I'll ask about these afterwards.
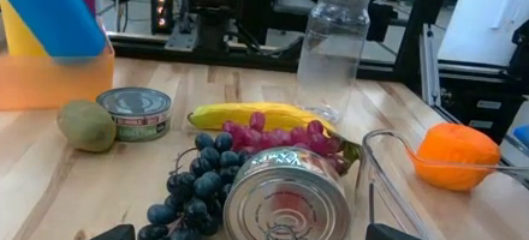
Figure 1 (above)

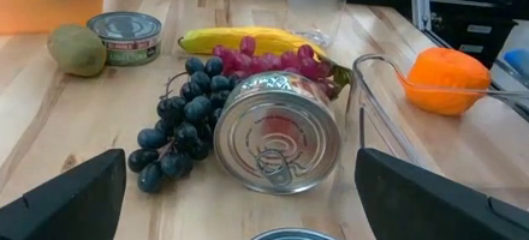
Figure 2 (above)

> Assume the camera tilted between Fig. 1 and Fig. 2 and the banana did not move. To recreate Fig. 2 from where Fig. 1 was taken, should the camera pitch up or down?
down
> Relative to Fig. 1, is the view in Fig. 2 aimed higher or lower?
lower
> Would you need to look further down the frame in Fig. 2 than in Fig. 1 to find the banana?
no
